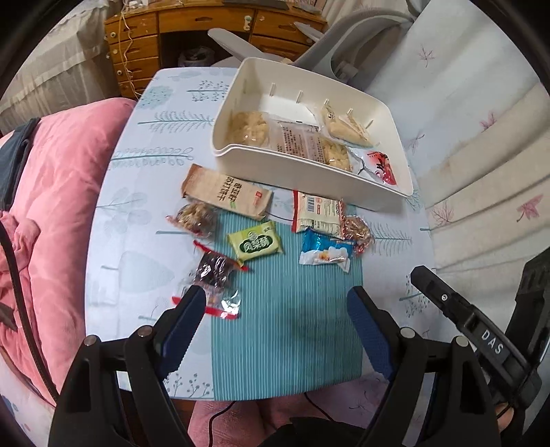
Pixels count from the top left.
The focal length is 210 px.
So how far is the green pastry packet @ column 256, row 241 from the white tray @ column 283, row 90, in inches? 11.6
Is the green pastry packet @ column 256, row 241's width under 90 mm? Yes
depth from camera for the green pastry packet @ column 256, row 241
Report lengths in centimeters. 27.8
